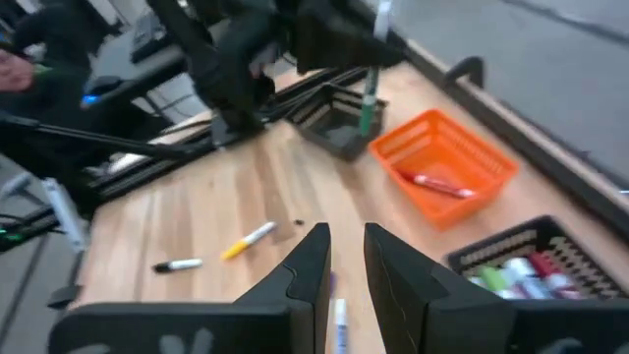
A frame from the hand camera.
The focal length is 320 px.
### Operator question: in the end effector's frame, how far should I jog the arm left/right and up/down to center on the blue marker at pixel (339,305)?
0.018 m to the right, 0.214 m down

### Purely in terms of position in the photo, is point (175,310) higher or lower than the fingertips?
lower

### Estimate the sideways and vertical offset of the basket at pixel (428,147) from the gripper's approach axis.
0.158 m to the right, 0.068 m down

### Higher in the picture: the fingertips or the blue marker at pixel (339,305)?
the fingertips

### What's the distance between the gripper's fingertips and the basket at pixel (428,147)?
0.401 m

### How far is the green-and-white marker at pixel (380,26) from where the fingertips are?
0.196 m

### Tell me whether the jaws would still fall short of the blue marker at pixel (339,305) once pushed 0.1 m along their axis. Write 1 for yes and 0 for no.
1

